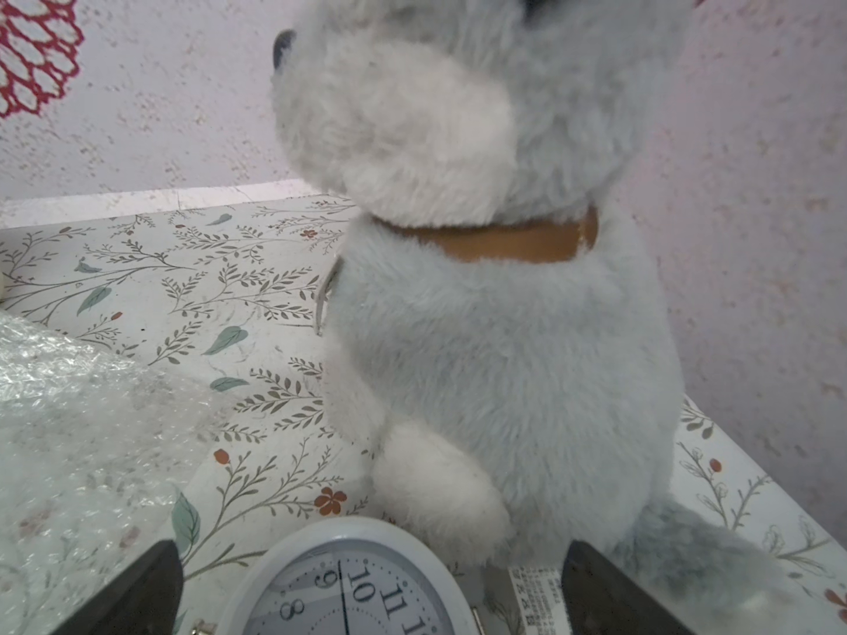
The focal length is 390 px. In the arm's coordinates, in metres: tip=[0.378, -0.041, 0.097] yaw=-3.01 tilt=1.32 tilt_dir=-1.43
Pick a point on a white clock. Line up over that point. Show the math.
White clock: at (351, 624)
Going straight down, the gripper lands at: (374, 631)
Gap right in the image: about -0.008 m
Gap up in the image: about 0.002 m
Image right, in the arm's axes = (cos(yaw), sin(yaw)) = (cos(-3.01), sin(-3.01)) = (-0.991, -0.131)
Image up, in the arm's axes = (-sin(yaw), cos(yaw)) = (0.131, -0.991)
Move = gap right * image right + gap up * image up = -0.008 * (-0.991, -0.131) + 0.002 * (0.131, -0.991) = (0.008, -0.001) m
Target = tip + move = (0.378, -0.041) + (0.008, -0.001) = (0.386, -0.042) m
Length of the move = sqrt(0.008^2 + (-0.001)^2) = 0.008 m
Lined up before the move (within 0.02 m)? 0.008 < 0.02, so yes
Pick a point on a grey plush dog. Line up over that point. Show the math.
Grey plush dog: at (485, 362)
Going straight down, the gripper lands at: (374, 631)
Gap right in the image: about 0.034 m
Gap up in the image: about 0.050 m
Image right, in the arm's axes = (cos(yaw), sin(yaw)) = (cos(-3.01), sin(-3.01)) = (-0.991, -0.131)
Image up, in the arm's axes = (-sin(yaw), cos(yaw)) = (0.131, -0.991)
Move = gap right * image right + gap up * image up = 0.034 * (-0.991, -0.131) + 0.050 * (0.131, -0.991) = (-0.027, -0.054) m
Target = tip + move = (0.378, -0.041) + (-0.027, -0.054) = (0.351, -0.095) m
Length of the move = sqrt((-0.027)^2 + (-0.054)^2) = 0.060 m
Lined up before the move (within 0.02 m)? 0.060 >= 0.02, so no
